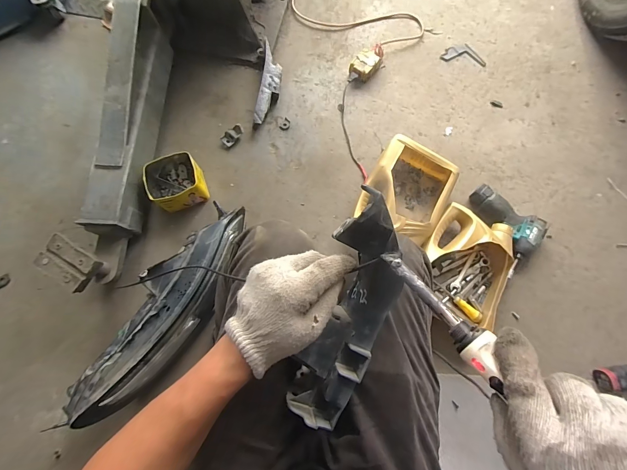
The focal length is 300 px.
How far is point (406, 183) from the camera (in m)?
0.769
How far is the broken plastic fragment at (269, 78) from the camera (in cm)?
93.9
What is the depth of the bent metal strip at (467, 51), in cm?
101.0
